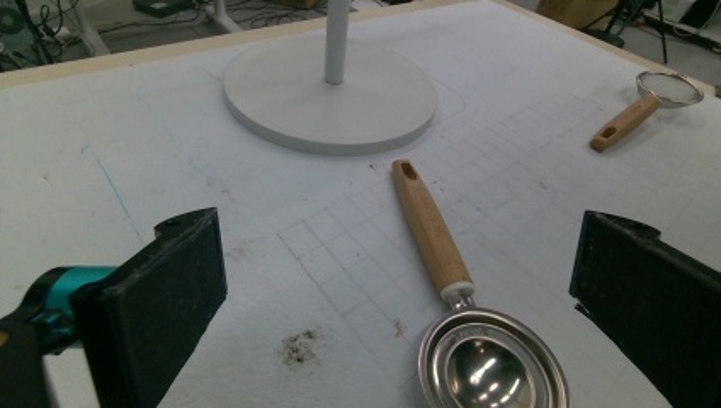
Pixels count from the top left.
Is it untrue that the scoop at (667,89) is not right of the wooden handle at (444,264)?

yes

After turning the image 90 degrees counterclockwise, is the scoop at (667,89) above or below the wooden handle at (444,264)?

above

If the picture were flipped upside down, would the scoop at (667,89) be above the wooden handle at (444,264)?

no

